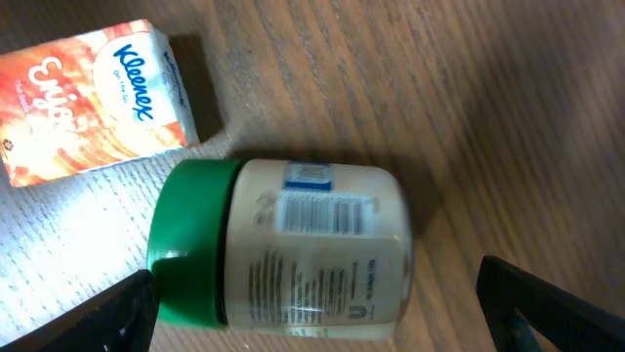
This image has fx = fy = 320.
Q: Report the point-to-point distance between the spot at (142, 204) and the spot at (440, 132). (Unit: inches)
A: Approximately 6.2 inches.
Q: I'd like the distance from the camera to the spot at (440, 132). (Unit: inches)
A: 6.4 inches, roughly.
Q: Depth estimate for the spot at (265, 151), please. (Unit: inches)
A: Maybe 6.3 inches.
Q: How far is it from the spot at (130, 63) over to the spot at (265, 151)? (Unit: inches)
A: It comes to 2.7 inches.
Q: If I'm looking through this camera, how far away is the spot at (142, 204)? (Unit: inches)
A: Looks like 6.3 inches.
